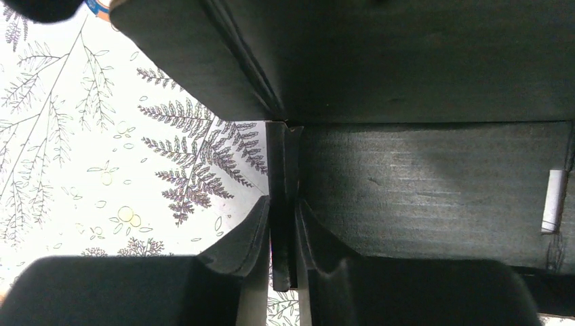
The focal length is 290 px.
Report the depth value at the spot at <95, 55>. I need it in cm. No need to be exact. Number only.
16
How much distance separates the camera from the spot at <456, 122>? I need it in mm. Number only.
126
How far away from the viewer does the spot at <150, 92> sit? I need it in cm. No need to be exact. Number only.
16
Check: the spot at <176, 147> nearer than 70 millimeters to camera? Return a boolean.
false
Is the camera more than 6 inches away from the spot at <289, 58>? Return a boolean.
false
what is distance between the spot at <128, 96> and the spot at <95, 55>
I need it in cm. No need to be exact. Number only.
3
